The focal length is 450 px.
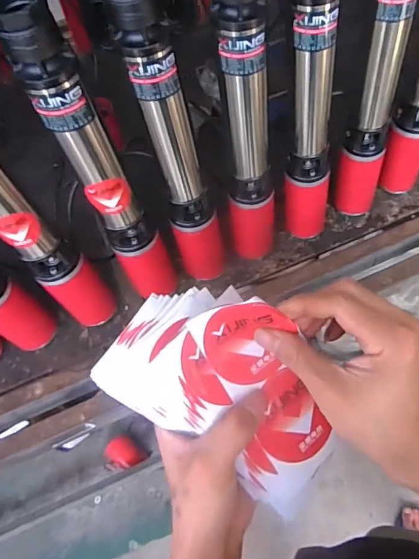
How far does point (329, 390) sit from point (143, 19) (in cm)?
38.9

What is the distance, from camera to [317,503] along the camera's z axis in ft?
4.43

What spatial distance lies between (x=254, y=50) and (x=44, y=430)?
64.4cm

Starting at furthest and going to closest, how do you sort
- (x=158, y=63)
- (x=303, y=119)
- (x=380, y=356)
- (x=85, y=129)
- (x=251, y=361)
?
1. (x=303, y=119)
2. (x=85, y=129)
3. (x=158, y=63)
4. (x=251, y=361)
5. (x=380, y=356)

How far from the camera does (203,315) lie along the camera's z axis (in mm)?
307

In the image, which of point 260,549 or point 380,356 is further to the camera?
point 260,549

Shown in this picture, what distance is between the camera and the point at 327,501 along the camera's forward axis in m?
1.35

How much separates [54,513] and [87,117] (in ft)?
4.32

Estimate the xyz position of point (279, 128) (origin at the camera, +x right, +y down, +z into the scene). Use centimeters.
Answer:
(12.2, -26.0, 75.3)

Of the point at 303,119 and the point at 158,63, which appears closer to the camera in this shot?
the point at 158,63

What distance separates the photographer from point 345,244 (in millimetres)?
840

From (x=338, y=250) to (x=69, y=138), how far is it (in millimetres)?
516

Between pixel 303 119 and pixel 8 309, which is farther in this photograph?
pixel 8 309

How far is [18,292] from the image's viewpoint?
781 millimetres

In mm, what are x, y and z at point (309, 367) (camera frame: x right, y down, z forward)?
(66, 56, 294)

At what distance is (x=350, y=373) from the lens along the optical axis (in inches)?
11.05

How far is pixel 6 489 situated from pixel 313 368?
5.122 feet

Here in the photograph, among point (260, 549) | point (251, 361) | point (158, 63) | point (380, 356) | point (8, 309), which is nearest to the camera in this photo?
point (380, 356)

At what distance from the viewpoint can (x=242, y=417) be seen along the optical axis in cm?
30.3

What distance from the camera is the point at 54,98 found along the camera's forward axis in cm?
47.3

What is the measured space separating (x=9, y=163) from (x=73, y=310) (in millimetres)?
492

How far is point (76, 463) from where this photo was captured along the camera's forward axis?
1.52m

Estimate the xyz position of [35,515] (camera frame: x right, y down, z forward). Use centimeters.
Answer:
(-50.5, 69.4, 144.4)
